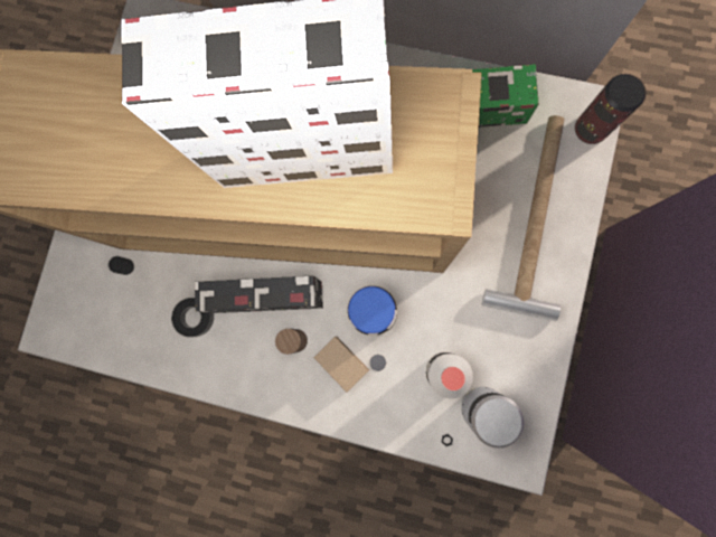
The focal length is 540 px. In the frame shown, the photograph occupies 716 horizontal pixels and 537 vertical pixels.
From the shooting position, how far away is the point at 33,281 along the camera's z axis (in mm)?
1778

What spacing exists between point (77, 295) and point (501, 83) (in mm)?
741

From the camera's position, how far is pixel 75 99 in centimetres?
56.3

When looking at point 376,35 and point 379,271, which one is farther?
point 379,271

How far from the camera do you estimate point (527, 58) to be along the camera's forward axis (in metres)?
1.151

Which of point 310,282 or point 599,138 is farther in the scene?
point 599,138

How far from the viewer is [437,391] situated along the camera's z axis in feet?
2.384

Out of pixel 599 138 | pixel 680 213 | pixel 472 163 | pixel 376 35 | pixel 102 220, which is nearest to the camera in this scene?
pixel 376 35

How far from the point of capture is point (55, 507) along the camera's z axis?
168.4 centimetres

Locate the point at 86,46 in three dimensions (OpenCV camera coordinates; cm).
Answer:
(-93.9, -76.9, 186.4)

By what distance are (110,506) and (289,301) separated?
1.331m

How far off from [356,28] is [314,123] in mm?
79

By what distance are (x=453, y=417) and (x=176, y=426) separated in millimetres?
1164

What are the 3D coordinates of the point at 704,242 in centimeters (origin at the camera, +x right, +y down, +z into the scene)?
(68.5, -5.2, 106.6)

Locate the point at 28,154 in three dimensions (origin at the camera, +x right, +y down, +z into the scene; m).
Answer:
(-0.343, -0.118, 0.560)

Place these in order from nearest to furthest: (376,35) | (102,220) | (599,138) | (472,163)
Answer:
(376,35) < (472,163) < (102,220) < (599,138)

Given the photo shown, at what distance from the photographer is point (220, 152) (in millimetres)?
439

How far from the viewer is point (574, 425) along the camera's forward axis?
4.995 feet

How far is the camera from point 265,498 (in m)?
1.640

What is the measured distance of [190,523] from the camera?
5.407 feet

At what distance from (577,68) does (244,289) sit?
0.861m

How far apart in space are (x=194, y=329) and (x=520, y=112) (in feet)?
1.954

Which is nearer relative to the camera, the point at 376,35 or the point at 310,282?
the point at 376,35
